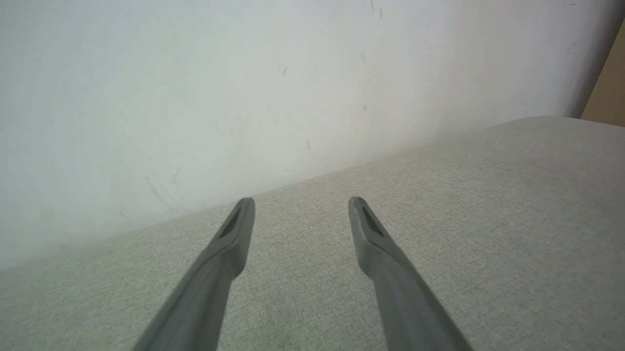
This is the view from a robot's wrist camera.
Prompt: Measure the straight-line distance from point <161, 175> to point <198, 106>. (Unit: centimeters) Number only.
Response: 12.0

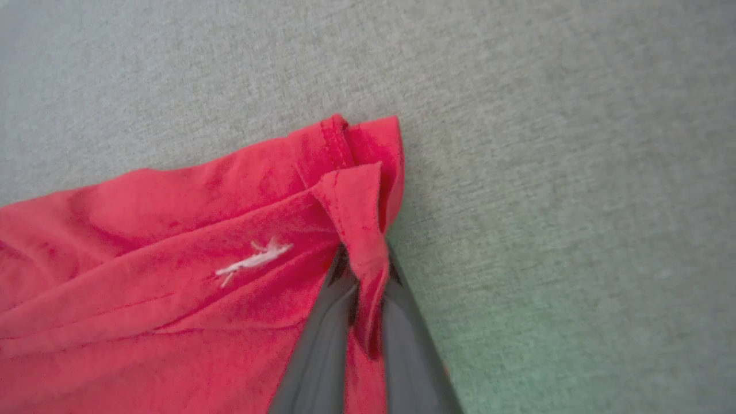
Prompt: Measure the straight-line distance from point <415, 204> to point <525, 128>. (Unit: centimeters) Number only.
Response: 4.2

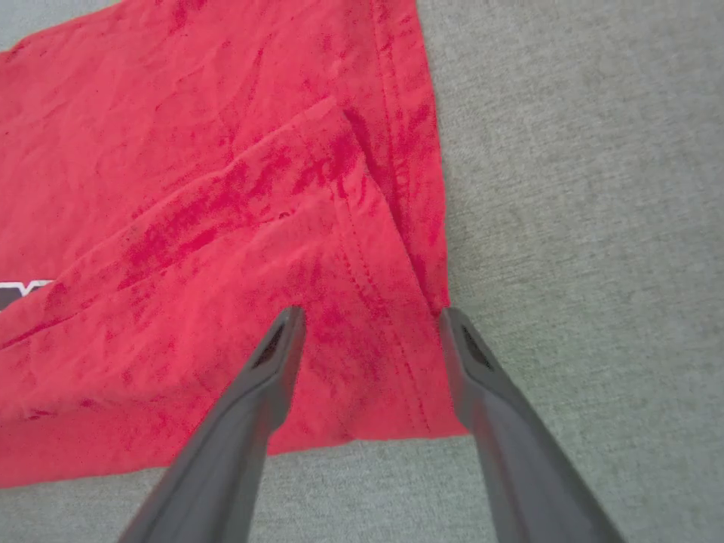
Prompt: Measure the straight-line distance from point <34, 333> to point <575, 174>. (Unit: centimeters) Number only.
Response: 22.1

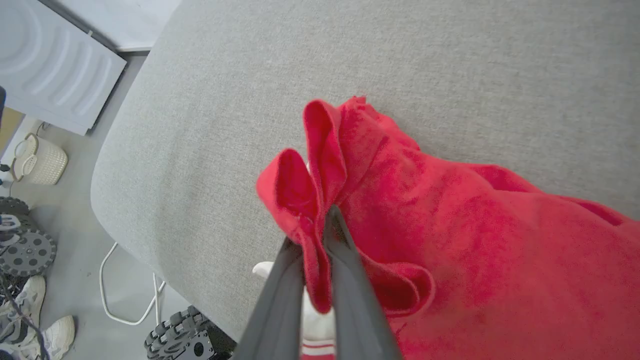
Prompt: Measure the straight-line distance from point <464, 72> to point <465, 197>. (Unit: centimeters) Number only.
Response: 11.0

